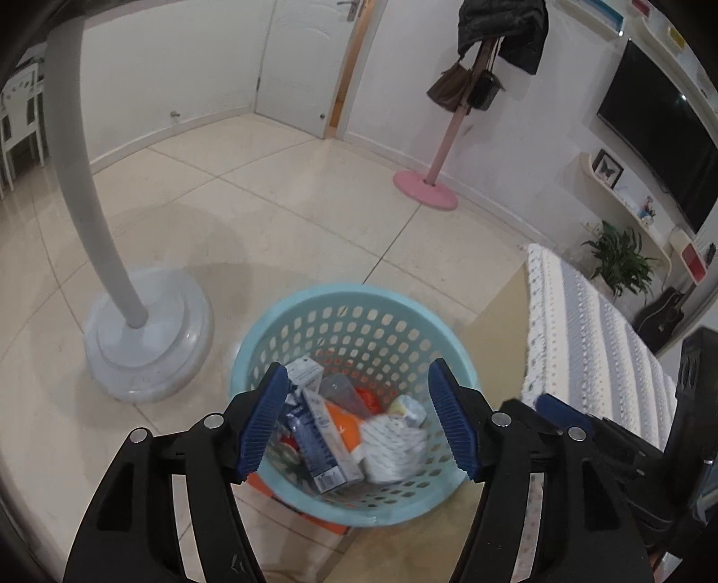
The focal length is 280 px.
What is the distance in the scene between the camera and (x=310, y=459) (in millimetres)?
266

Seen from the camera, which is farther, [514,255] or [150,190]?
[514,255]

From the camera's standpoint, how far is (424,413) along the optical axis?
0.345 metres

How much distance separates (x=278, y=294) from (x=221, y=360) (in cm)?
23.5

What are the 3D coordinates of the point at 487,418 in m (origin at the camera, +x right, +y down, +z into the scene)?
(0.040, 0.038, 0.074)

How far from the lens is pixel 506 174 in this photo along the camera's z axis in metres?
1.298

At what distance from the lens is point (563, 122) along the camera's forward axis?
3.054 ft

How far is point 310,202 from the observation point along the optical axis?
102.7 centimetres

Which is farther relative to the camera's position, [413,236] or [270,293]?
[413,236]

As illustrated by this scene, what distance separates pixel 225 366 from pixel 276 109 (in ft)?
5.996

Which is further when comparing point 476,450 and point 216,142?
point 216,142

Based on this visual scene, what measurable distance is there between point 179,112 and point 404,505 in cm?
201.4

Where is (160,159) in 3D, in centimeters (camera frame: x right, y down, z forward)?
(-102.0, -70.6, 100.9)

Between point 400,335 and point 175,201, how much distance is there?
98.6cm

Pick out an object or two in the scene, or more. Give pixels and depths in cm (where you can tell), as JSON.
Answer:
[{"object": "light blue perforated basket", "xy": [355, 310], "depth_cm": 35.6}, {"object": "clear plastic bottle", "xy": [343, 393]}, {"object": "crumpled white wrapper", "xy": [393, 446], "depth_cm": 31.2}, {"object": "pink coat stand", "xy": [426, 189], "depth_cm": 133.1}, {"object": "orange pack", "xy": [343, 426], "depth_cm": 33.4}]

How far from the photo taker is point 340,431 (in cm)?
32.7

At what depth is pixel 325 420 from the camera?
31.9 centimetres

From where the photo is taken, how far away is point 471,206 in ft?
4.712
